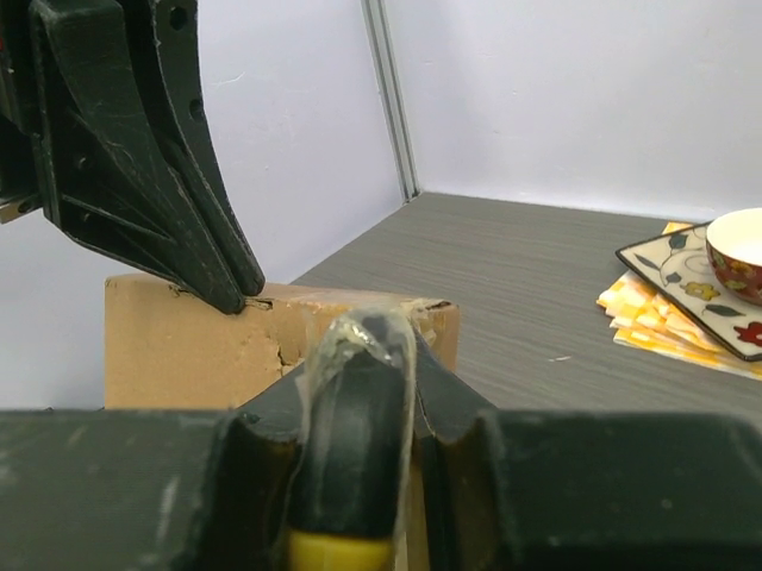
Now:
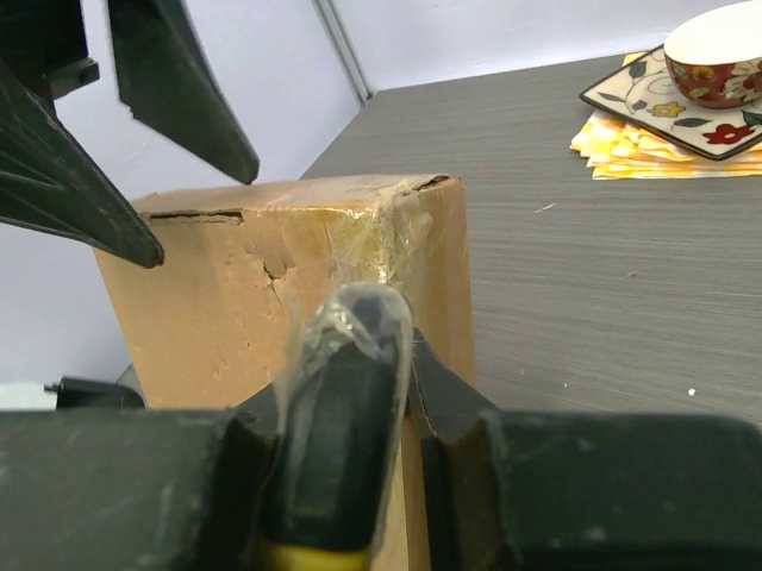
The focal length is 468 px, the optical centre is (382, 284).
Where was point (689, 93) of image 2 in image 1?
[726, 282]
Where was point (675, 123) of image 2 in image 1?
[707, 307]
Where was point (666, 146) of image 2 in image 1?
[693, 330]
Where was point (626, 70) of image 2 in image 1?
[666, 239]
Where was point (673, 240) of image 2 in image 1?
hidden
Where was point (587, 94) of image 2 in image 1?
[623, 253]
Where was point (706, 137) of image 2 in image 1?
[737, 331]
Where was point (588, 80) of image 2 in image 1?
[628, 237]
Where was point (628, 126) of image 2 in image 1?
[658, 297]
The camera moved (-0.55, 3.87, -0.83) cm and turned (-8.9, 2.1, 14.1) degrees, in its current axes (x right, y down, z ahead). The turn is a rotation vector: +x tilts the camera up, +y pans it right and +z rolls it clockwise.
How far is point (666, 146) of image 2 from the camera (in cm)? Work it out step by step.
Match in image 1: (693, 330)
Lens distortion: small
Corrected for the turn = (693, 330) rotated by (8.9, -2.1, -14.1) degrees = (665, 184)
Shift in y = 184 - 146 = 38 px
Pixels from centre = 184 - 284 = -100 px
Depth = (focal length · move down - pixels from centre · move ahead) / shift = (468 · 3.87 - (-100) · (-0.83)) / 38 = (1811.16 - 83) / 38 = 1728.16 / 38 = 45.5 cm
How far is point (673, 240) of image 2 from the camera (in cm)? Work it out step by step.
Match in image 1: hidden, so can't triangulate
Estimated depth ≈ 40.0 cm
